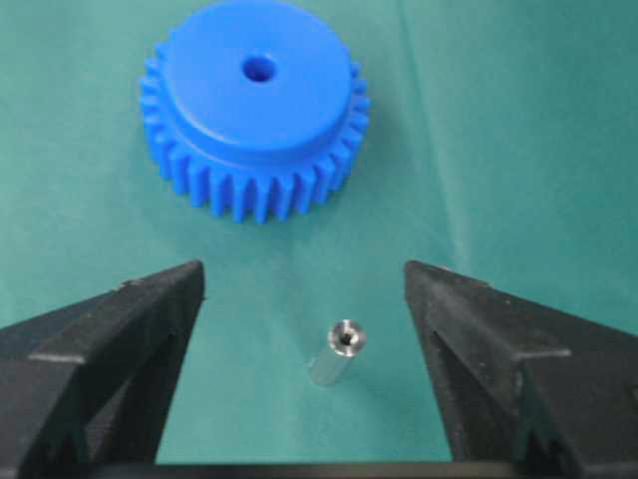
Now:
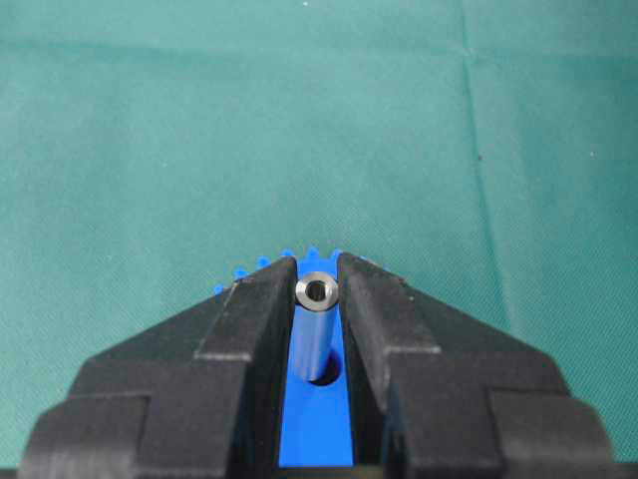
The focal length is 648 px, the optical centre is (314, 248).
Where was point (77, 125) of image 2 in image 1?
out of view
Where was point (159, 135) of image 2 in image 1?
out of view
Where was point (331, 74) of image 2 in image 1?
out of view
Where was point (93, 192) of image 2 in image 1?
out of view
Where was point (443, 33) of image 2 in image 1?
out of view
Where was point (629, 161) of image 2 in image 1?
out of view
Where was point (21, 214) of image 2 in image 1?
out of view
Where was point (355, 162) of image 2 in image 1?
out of view
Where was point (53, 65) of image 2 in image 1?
out of view
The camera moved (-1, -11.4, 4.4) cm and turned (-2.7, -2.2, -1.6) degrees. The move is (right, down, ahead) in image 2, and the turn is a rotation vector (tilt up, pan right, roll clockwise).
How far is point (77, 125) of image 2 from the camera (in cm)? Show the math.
Match in image 1: out of view, so can't triangulate
Depth ≈ 23.6 cm
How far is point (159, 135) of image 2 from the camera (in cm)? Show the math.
Match in image 1: out of view, so can't triangulate
Depth ≈ 23.6 cm
